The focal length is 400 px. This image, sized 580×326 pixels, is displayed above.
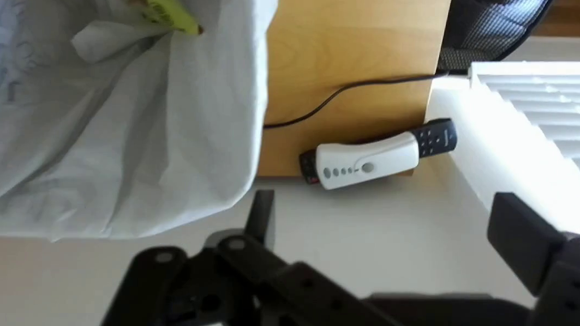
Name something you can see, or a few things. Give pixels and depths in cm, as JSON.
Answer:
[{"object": "black remote", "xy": [436, 137], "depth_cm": 52.7}, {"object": "white remote", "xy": [369, 160], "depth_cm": 50.7}]

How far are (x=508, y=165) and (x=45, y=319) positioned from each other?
0.598 meters

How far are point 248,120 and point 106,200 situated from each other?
0.105m

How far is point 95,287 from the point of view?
0.452 m

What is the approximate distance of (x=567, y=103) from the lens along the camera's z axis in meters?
0.663

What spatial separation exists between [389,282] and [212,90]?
1.025 feet

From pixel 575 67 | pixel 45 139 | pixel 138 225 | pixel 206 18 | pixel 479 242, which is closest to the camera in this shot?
pixel 138 225

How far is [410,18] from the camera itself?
46.0 cm

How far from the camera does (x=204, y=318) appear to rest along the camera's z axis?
11.4 centimetres

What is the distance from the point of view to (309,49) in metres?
0.477

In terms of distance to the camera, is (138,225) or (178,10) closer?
(138,225)

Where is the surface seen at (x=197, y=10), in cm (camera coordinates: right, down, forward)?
(-7.1, -11.8, 31.4)

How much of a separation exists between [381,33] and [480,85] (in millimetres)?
348

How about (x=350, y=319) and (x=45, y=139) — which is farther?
(x=45, y=139)

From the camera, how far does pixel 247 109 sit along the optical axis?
20.0 centimetres

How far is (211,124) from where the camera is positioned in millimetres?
259

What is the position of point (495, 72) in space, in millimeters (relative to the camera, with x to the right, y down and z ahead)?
(394, -175, 754)

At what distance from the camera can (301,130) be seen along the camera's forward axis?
539 millimetres
